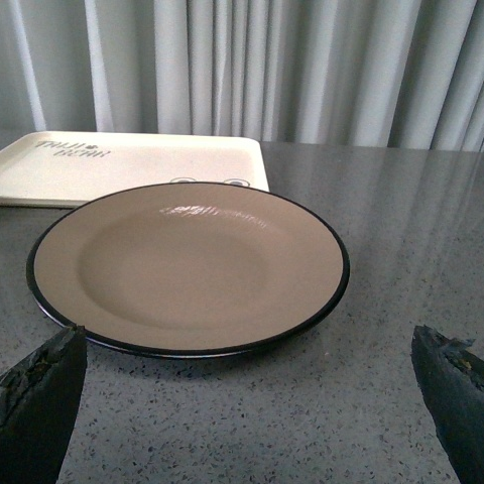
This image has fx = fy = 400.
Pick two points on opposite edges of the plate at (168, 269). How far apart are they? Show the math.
True size ≈ 21.3 cm
Opposite edges: (27, 270), (349, 270)
Apparent size = 349 - 27 = 322 px
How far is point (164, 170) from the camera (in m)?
0.568
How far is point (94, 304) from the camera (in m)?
0.252
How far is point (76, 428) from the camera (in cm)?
21.7
